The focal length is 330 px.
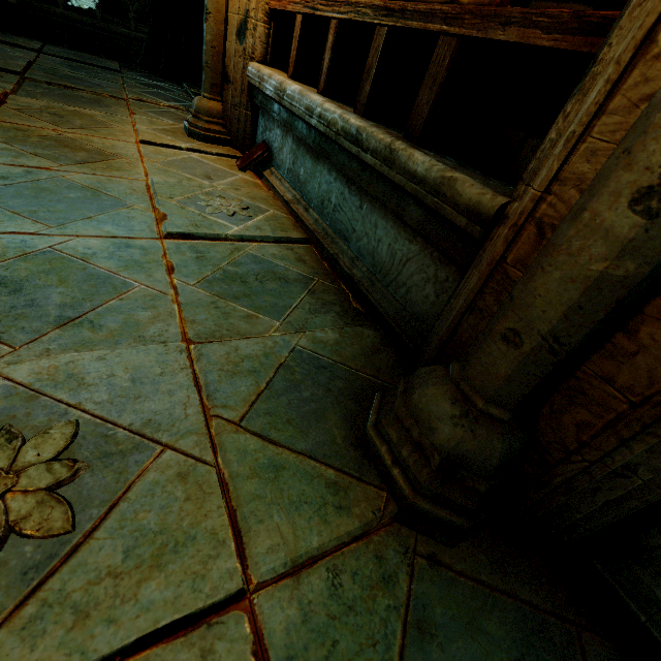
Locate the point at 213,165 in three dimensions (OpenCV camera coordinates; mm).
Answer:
(-1122, -1577, 3164)

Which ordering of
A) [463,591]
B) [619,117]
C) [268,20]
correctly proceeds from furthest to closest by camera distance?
[268,20], [463,591], [619,117]

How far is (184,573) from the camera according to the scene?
2.59 feet

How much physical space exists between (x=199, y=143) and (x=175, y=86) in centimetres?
368

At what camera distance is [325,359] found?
1.50 metres

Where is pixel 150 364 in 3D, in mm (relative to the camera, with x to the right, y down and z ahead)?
(-661, 123, 1212)

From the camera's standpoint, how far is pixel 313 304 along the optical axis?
6.11 feet

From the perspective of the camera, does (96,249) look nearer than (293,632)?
No

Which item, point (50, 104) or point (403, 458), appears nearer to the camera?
point (403, 458)

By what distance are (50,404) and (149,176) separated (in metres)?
2.20

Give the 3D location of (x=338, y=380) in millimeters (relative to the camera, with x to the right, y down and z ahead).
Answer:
(33, 216, 1423)

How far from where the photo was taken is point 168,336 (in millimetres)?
1391

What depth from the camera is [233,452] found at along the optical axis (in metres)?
1.05

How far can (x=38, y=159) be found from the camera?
2277 mm

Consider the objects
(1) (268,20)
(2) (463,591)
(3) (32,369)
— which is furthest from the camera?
(1) (268,20)

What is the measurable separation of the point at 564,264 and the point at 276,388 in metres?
1.00

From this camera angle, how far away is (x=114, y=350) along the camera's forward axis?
1.21 meters

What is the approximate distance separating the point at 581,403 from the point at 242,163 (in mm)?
3378

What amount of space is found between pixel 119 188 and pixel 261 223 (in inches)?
39.0

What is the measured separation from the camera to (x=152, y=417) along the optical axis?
1.06 meters

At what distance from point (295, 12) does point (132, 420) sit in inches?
123

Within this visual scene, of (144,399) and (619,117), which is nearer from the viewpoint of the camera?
(619,117)

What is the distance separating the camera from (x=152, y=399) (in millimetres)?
1108
